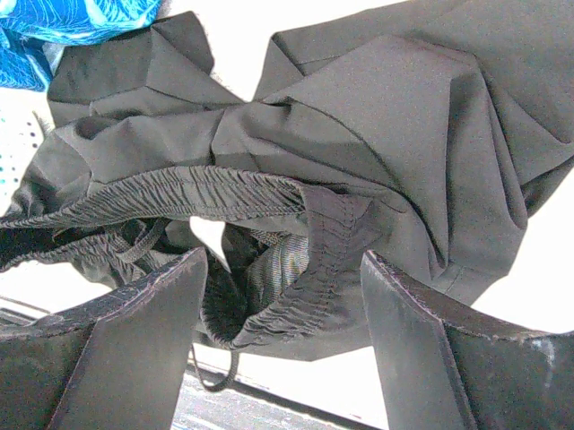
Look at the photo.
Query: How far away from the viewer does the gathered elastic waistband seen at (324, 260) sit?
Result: 17.0 cm
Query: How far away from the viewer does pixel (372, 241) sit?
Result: 18.8 cm
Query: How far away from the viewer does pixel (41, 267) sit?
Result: 41.3 cm
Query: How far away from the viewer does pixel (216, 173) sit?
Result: 20.5 cm
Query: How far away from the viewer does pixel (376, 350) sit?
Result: 11.8 cm
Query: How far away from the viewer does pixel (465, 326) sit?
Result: 6.9 cm
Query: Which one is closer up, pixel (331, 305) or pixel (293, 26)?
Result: pixel (331, 305)
